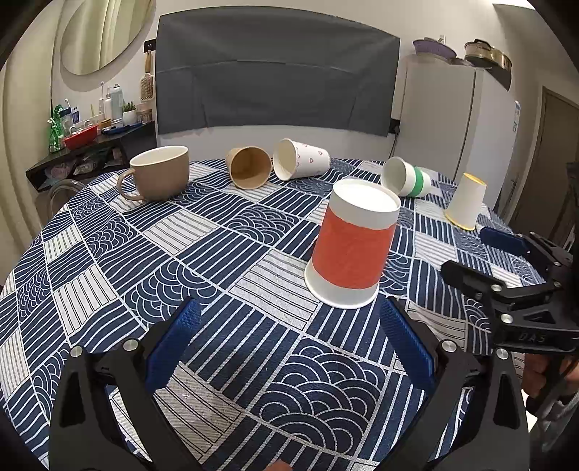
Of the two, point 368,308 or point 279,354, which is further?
point 368,308

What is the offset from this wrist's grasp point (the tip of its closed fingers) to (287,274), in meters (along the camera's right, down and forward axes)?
(-0.001, 0.001, 0.077)

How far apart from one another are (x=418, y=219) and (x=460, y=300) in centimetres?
16.9

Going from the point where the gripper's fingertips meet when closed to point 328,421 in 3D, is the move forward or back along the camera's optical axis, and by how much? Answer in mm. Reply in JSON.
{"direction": "back", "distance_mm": 30}

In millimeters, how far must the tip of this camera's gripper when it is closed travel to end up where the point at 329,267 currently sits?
50

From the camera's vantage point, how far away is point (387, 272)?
214 mm

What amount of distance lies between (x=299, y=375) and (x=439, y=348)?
0.320ft

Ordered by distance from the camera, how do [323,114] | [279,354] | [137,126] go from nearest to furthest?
1. [279,354]
2. [137,126]
3. [323,114]

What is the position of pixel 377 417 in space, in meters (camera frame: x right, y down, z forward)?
(0.058, 0.118, 0.101)

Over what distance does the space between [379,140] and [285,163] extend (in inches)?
35.87

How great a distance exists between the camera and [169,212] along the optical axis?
0.28 m

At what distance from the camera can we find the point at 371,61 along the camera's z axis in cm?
78.6

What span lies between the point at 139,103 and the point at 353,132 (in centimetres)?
104.0

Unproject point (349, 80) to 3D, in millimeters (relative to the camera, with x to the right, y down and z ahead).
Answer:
(289, -731, 839)

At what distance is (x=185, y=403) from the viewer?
10.0cm

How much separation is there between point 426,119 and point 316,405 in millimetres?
1168

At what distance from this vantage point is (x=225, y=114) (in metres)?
0.84

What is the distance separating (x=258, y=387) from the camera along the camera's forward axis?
0.12 meters

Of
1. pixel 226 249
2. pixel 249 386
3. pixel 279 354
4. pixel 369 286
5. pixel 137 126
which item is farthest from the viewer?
pixel 137 126

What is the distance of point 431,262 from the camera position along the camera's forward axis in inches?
9.18

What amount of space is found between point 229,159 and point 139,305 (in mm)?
257

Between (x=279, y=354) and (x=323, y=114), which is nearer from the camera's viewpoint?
(x=279, y=354)

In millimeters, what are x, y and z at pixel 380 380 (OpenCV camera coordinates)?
(65, 102, 124)

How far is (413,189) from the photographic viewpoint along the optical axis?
35.8 cm

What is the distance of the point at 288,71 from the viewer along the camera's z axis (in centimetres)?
77.7

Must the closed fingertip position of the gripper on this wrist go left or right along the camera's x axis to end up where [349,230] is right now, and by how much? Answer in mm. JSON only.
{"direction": "right", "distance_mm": 41}

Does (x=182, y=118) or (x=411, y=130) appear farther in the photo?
(x=411, y=130)
